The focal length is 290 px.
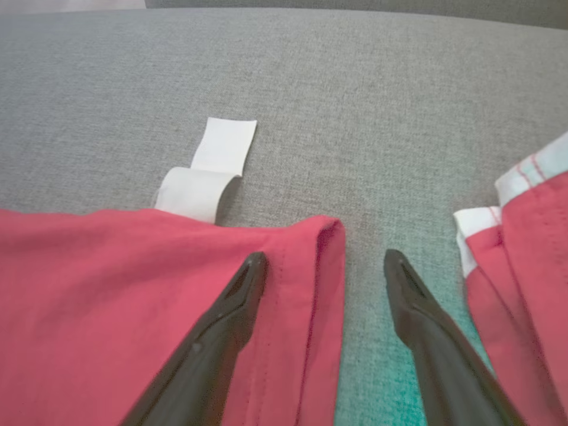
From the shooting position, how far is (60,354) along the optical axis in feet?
0.355

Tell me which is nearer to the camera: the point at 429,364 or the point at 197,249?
the point at 429,364

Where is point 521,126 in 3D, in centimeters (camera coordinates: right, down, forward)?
(11.6, -4.3, 13.1)

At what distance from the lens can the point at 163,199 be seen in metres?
0.133

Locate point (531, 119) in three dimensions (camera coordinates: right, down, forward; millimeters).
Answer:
(123, -47, 133)

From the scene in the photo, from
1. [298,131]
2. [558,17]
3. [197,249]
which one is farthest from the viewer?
[558,17]

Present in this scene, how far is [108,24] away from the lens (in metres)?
0.244

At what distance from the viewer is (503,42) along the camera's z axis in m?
0.172

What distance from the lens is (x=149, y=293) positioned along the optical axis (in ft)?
0.376

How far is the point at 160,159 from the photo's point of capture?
153mm

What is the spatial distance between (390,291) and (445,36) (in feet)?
0.593

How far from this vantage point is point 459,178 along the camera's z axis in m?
0.121

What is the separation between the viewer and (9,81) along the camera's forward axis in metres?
0.219

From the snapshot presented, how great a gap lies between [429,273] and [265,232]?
0.065 m

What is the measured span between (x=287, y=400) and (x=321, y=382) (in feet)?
0.040

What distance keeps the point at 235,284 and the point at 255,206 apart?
4.6 cm

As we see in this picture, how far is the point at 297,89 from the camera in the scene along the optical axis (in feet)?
0.545

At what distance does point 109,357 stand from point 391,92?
0.173m

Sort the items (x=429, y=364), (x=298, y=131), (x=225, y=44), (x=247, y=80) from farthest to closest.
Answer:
(x=225, y=44) → (x=247, y=80) → (x=298, y=131) → (x=429, y=364)

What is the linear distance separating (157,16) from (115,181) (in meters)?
0.158

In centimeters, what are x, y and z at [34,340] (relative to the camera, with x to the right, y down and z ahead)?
(-9.2, 4.7, 11.2)

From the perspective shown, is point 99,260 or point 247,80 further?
point 247,80

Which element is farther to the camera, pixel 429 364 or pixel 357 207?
pixel 357 207
